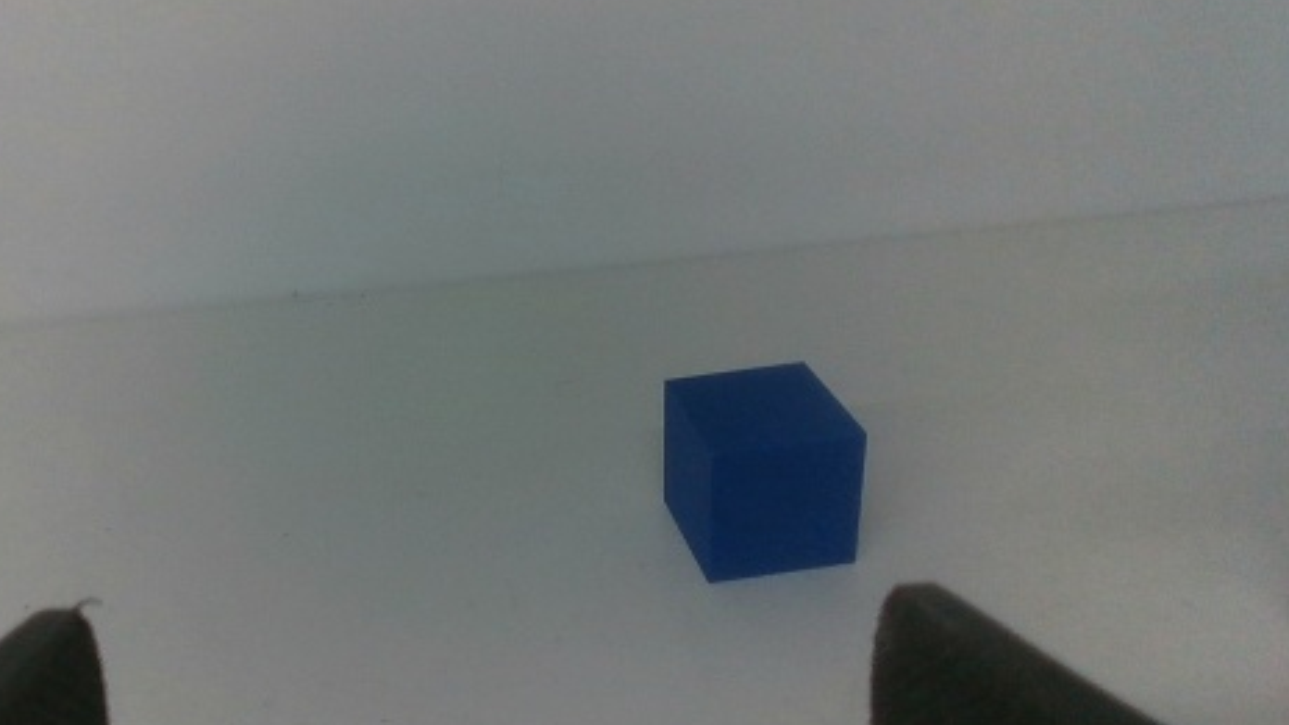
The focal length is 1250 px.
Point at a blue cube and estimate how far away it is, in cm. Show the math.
Position in the image: (765, 440)
Edge pixels: (752, 371), (779, 570)
Apparent span = sqrt((779 - 752)^2 + (570 - 371)^2) = 201 px
Actual span: about 6.6 cm
Distance = focal length * actual span / apparent span = 1250 * 6.6 / 201 = 41.0 cm
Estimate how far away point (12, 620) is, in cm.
42.4
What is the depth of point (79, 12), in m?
0.56
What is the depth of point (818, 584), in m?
0.41
